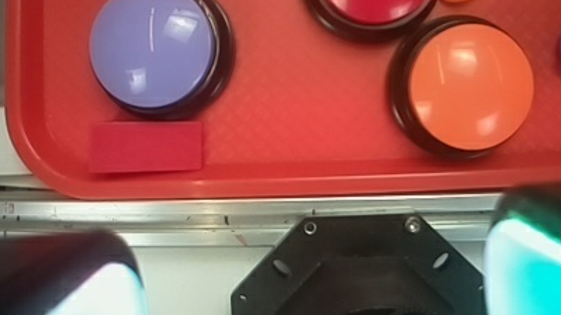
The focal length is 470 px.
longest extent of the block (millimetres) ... 67
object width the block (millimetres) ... 31
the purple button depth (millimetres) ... 266
